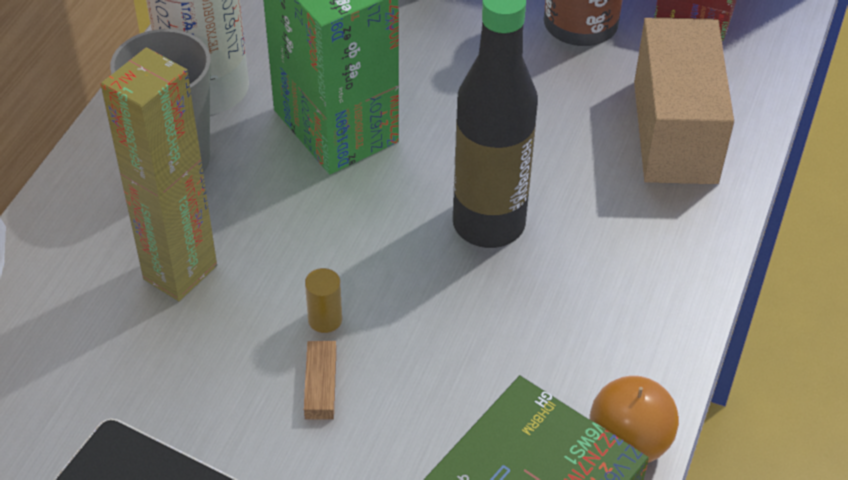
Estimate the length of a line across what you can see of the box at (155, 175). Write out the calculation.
Actual size ≈ 5.8 cm
Edge pixels: (122, 183), (201, 166)
Size in pixels = √((201 − 122)² + (183 − 166)²) = 81 px
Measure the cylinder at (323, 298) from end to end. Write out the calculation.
Actual size ≈ 5.1 cm
Edge pixels: (322, 268), (325, 332)
Size in pixels = √((325 − 322)² + (332 − 268)²) = 64 px
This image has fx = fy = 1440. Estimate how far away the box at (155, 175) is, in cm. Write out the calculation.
Distance = focal length × actual size ÷ size in pixels = 1440 × 5.8 ÷ 81 = 103.1 cm
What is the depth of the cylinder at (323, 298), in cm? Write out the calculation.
Distance = focal length × actual size ÷ size in pixels = 1440 × 5.1 ÷ 64 = 114.7 cm
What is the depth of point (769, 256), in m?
1.718
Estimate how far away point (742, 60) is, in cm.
130.0
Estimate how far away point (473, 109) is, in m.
1.049
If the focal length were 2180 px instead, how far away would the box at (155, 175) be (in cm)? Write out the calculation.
Distance = focal length × actual size ÷ size in pixels = 2180 × 5.8 ÷ 81 = 156.1 cm
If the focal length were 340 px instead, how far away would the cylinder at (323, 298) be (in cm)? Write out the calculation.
Distance = focal length × actual size ÷ size in pixels = 340 × 5.1 ÷ 64 = 27.1 cm
